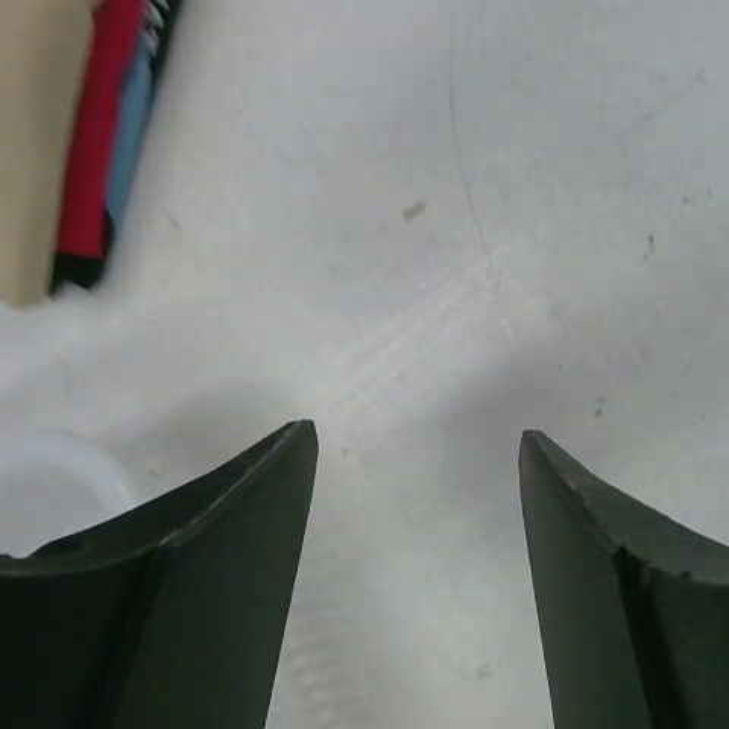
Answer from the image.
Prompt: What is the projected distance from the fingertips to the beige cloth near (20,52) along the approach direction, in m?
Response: 0.179 m

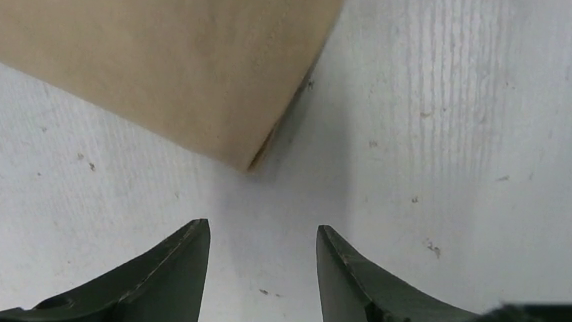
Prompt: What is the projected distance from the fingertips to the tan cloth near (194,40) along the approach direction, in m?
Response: 0.054 m

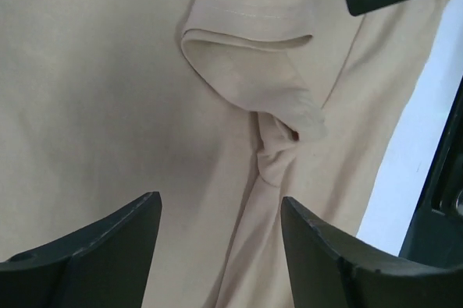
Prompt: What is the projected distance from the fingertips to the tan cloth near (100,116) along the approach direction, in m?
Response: 0.047 m

